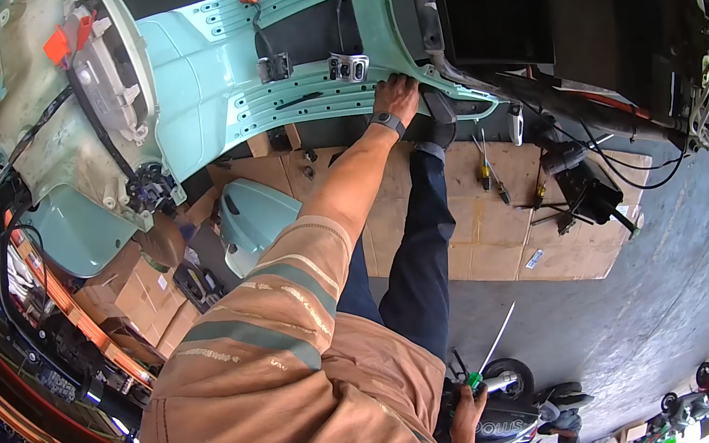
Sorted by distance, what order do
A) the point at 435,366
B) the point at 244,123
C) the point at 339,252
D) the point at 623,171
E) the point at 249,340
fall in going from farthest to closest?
the point at 623,171, the point at 244,123, the point at 435,366, the point at 339,252, the point at 249,340

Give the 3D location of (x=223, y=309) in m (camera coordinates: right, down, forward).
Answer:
(-0.089, 0.059, 0.174)

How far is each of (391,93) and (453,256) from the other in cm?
99.6

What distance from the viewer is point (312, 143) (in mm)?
1151

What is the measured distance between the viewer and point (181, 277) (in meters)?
2.032

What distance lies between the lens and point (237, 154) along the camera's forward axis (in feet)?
4.094

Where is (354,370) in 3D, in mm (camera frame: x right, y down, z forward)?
(-2, 232, 407)

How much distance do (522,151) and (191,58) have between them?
108.8cm

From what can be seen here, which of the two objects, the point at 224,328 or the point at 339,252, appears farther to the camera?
the point at 339,252

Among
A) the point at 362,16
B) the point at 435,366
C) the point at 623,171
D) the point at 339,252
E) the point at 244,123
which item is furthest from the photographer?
the point at 623,171

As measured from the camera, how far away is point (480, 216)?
113.8 cm

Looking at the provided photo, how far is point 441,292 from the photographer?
2.001 ft

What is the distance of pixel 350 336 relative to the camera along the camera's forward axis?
0.454 meters

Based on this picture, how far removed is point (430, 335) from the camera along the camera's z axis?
531mm

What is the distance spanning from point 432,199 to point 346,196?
51.6 centimetres

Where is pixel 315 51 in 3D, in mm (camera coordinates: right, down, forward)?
(-79, -333, 492)

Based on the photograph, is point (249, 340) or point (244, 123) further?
point (244, 123)

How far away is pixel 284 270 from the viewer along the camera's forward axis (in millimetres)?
230

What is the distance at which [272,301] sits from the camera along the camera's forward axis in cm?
19.9

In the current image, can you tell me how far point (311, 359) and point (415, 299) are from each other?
17.19 inches

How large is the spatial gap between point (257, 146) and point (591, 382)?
3.708 meters

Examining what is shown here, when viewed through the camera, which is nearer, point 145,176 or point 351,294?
point 145,176

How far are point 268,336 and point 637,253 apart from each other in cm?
174.1
